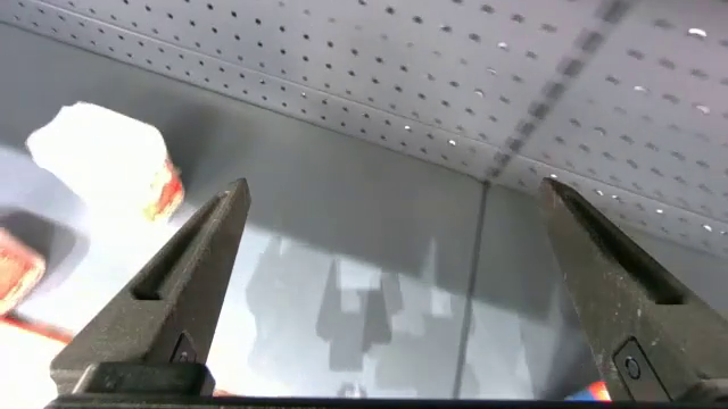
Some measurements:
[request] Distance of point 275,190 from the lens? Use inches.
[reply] 15.1 inches
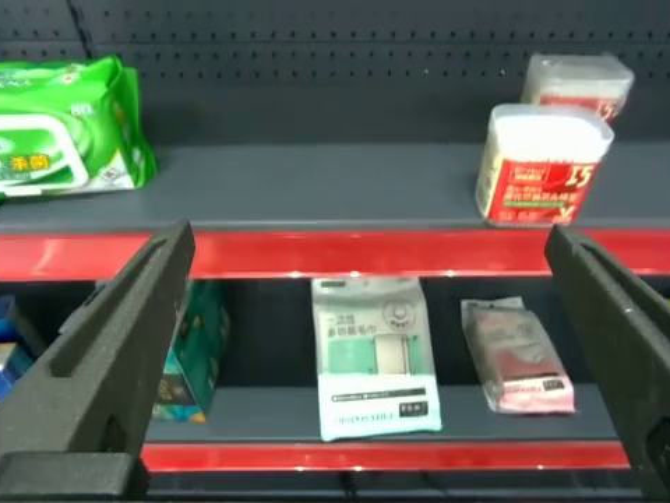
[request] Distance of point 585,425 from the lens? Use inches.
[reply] 25.9 inches
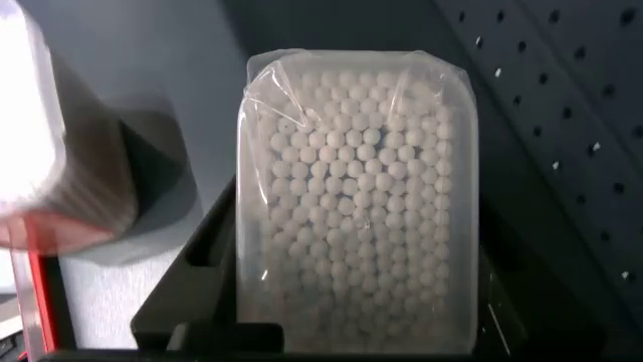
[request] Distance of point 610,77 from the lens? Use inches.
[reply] 6.1 inches
